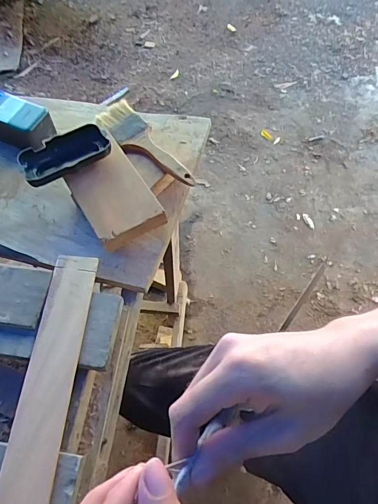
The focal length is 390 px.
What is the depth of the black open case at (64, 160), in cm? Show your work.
Edges: (23, 173), (105, 135)
Actual span across the line of sight ≈ 11.1 cm
Apparent span = √((105 - 23)² + (173 - 135)²) = 90 px
Depth = focal length × actual span / apparent span = 390 × 11.1 / 90 = 48.1 cm
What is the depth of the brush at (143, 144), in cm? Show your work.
Edges: (113, 103), (190, 187)
Actual span across the line of sight ≈ 15.7 cm
Apparent span = √((190 - 113)² + (187 - 103)²) = 114 px
Depth = focal length × actual span / apparent span = 390 × 15.7 / 114 = 53.7 cm
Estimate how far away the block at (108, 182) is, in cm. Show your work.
Edges: (100, 128), (164, 223)
Actual span across the line of sight ≈ 14.2 cm
Apparent span = √((164 - 100)² + (223 - 128)²) = 115 px
Depth = focal length × actual span / apparent span = 390 × 14.2 / 115 = 48.2 cm
